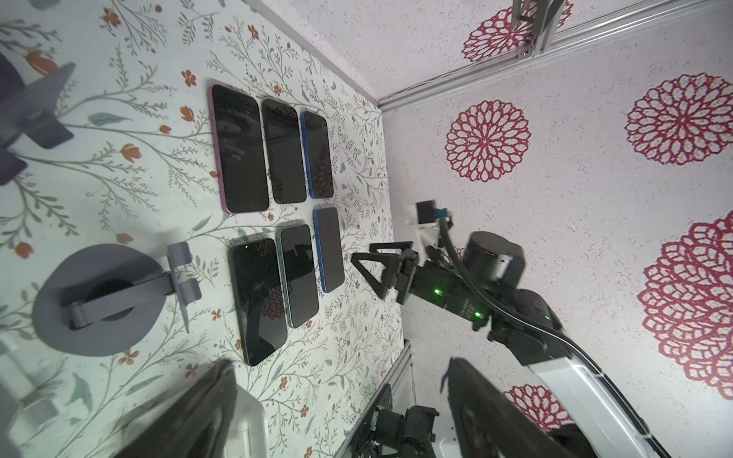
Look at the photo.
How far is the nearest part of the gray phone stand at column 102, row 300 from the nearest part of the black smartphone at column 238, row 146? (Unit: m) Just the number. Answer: 0.070
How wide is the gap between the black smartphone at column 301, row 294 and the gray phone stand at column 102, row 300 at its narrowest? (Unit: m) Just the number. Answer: 0.135
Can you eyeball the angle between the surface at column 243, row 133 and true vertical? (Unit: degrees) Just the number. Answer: 88
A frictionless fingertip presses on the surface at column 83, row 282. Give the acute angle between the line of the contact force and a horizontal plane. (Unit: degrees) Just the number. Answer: 89
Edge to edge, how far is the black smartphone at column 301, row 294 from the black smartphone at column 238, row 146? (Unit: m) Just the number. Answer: 0.046
